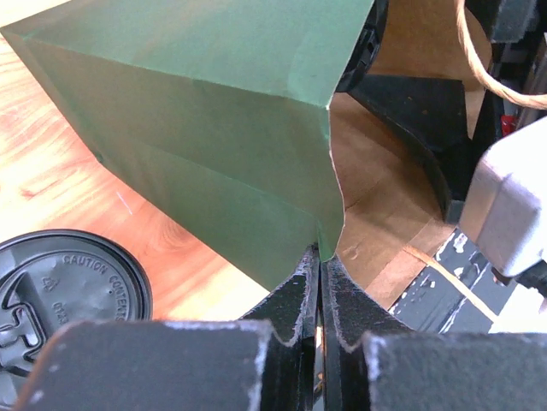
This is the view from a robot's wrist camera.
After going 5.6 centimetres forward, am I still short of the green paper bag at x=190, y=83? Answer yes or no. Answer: no
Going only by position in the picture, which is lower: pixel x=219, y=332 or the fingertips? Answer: pixel x=219, y=332
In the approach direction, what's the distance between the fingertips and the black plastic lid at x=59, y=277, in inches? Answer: 0.3 inches
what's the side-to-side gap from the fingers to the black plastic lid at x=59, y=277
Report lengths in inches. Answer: left: 5.2 inches
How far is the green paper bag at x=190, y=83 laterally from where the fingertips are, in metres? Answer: left: 0.043 metres
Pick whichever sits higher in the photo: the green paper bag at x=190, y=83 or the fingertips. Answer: the green paper bag at x=190, y=83
